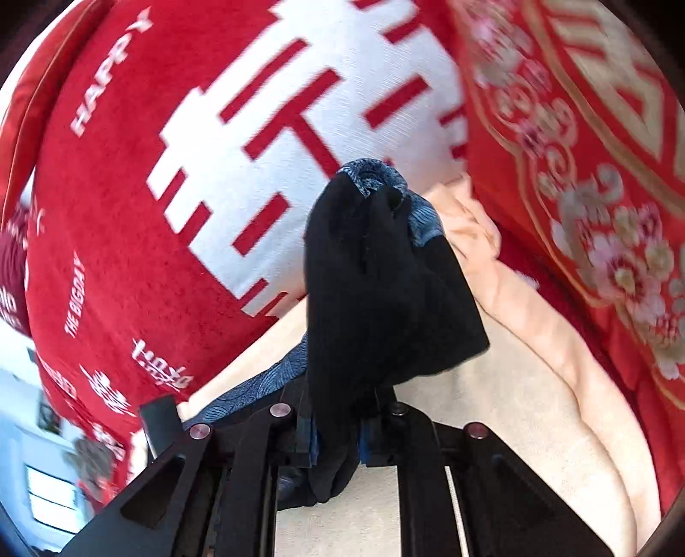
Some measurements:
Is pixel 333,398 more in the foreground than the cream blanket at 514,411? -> yes
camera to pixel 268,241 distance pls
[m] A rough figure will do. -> 0.25m
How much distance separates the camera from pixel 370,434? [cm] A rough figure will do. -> 7cm
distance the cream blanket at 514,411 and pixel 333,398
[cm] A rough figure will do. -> 14cm
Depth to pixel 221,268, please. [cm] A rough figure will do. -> 27cm
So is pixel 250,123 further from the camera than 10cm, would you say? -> yes
